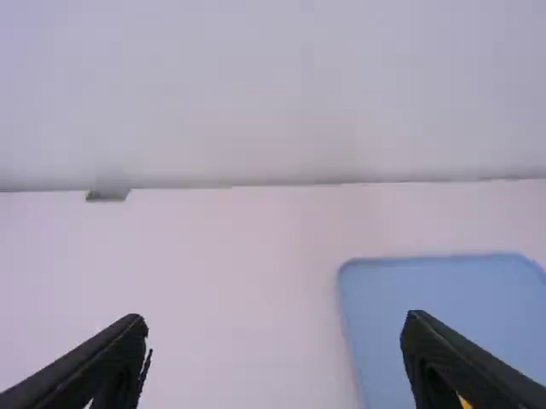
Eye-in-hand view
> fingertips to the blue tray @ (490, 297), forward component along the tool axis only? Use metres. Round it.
0.25 m
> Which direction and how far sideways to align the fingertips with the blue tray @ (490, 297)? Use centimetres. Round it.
right: 26 cm
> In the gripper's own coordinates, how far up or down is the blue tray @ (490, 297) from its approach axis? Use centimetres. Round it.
down: 20 cm
